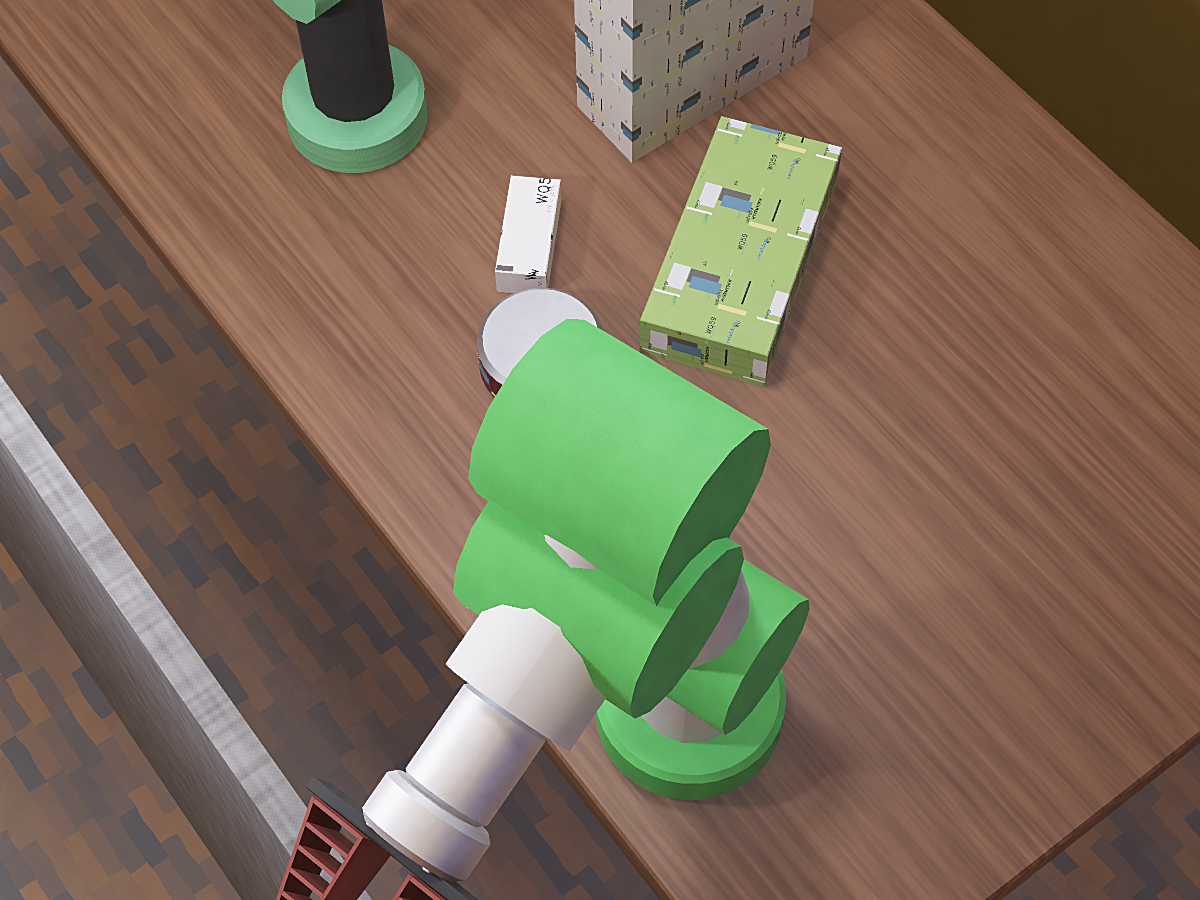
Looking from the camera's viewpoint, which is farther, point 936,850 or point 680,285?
point 680,285

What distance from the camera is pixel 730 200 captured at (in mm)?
1399

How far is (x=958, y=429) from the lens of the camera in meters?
1.353

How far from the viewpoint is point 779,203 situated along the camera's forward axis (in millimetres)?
1397

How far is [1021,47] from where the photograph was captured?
197.1 centimetres

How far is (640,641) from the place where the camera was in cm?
84.6

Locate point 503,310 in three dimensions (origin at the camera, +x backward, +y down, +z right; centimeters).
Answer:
(-136.1, -9.3, -6.5)

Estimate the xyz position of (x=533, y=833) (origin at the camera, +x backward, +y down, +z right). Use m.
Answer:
(-1.904, 0.359, -0.062)

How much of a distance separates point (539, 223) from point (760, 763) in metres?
0.418

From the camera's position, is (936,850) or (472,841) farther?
(936,850)

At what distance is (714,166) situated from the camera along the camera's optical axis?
141.3cm

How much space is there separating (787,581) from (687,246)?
0.244 meters

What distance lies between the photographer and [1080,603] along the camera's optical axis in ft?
4.225

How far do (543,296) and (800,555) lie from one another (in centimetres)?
24.6

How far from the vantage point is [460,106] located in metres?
1.494

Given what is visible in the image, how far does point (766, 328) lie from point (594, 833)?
0.719m

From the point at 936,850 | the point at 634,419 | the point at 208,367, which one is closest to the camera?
the point at 634,419
